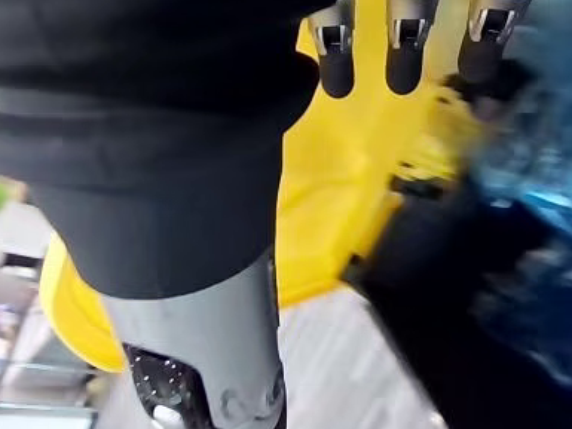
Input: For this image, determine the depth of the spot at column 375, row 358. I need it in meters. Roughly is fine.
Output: Approximately 0.92 m.
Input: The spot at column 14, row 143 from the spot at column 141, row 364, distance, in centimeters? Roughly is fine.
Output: roughly 4 cm
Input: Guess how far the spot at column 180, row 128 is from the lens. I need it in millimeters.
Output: I'd estimate 55 mm.
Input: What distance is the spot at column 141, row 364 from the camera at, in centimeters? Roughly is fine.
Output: Looks like 8 cm.
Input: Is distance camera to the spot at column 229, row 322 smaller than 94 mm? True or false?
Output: true
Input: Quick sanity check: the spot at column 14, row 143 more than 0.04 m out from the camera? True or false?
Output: true
